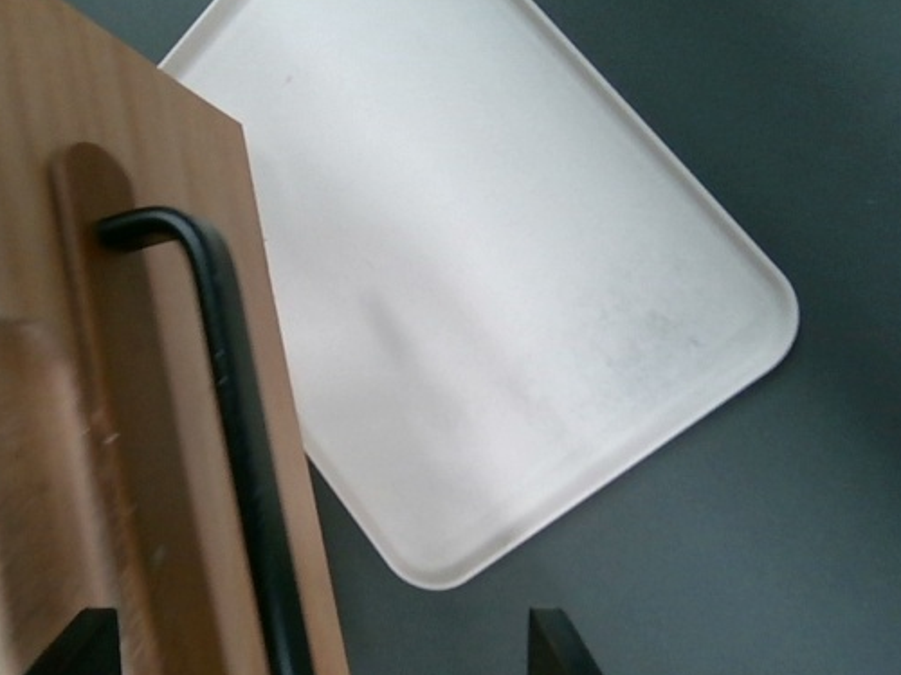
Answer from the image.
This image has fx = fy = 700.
Operator: Find: distance between gripper tips and the handle seen at x=247, y=474. I need it in centimetres. Reply in plain English.
Robot: Measured from the fingertips, the handle seen at x=247, y=474 is 3.6 cm away.
